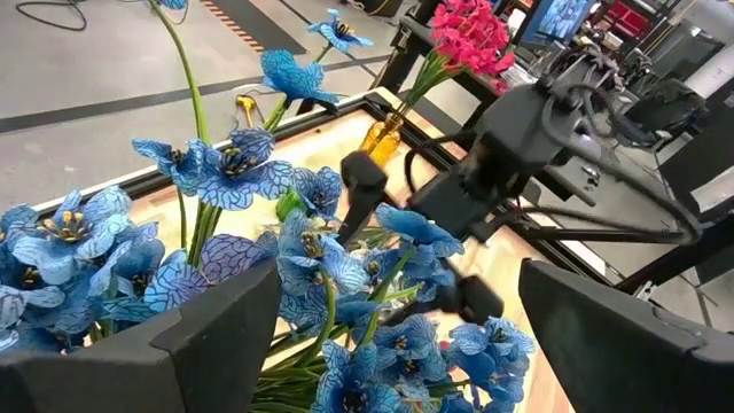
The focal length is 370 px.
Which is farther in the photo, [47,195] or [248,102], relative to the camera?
[248,102]

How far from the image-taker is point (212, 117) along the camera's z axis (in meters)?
1.94

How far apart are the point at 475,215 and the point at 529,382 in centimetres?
42.0

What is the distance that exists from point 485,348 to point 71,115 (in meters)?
2.00

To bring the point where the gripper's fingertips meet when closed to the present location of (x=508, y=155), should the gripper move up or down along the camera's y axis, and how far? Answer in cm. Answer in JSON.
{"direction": "up", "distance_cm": 5.7}

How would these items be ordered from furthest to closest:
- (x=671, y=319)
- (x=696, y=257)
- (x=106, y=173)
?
(x=106, y=173), (x=696, y=257), (x=671, y=319)

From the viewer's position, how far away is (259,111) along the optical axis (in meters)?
2.12

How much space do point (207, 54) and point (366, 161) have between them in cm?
239.8

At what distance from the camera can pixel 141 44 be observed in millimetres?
2109

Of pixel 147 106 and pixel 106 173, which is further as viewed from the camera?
pixel 147 106

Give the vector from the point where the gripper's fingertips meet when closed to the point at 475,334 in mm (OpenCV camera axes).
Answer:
(41, 41, 69)

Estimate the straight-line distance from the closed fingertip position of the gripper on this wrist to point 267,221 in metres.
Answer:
0.46

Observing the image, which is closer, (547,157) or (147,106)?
(547,157)

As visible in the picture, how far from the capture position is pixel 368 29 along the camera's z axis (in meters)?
3.88

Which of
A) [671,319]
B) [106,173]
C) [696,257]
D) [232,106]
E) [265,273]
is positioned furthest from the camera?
[232,106]

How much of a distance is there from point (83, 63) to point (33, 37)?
9.63 inches

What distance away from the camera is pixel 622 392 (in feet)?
0.23

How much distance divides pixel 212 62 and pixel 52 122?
0.99 meters

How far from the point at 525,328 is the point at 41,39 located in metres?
2.43

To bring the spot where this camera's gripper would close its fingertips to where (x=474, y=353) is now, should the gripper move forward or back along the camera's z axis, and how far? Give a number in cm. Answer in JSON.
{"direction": "forward", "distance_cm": 6.2}

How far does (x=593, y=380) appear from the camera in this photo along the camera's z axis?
77mm

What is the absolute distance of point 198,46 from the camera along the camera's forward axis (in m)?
2.31

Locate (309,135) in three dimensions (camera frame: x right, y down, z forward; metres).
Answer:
(-0.121, -0.147, 0.740)

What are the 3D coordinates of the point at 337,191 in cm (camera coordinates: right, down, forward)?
(-1.5, -0.9, 17.3)

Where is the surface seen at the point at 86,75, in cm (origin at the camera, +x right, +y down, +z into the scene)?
(-136.7, -64.9, 177.2)

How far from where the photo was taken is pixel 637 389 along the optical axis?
6.7cm

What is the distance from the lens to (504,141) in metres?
0.26
